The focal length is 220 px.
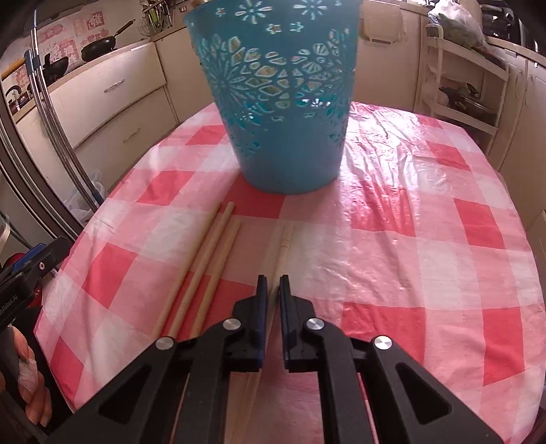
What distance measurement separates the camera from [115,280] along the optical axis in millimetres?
143

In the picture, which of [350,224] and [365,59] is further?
[365,59]

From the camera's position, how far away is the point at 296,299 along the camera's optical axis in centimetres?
9.7

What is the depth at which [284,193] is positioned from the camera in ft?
0.60

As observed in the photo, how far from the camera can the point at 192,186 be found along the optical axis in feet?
0.69

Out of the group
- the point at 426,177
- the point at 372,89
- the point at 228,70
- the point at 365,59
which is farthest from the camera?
the point at 372,89

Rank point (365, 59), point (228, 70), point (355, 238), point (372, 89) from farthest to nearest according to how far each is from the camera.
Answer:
point (372, 89), point (365, 59), point (355, 238), point (228, 70)

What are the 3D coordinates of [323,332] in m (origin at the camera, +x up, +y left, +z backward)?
(-0.040, -0.018, -0.070)

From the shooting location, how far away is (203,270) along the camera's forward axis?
143 millimetres

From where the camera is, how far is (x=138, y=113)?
3.257 ft

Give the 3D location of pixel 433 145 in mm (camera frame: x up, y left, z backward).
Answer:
(103, -211, -215)

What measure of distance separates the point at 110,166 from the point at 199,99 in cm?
68.3

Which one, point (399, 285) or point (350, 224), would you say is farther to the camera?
point (350, 224)

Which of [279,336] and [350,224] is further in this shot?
[350,224]

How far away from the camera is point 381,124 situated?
256 mm

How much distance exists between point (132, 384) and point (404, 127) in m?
0.36

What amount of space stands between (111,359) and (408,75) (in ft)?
4.05

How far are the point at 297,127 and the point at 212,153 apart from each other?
0.490ft

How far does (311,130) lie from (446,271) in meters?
0.14

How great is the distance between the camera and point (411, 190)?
0.17 metres

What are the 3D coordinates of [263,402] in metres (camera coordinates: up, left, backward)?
(-0.094, 0.005, -0.084)

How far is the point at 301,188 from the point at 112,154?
1221mm

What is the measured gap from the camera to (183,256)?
15.5 cm
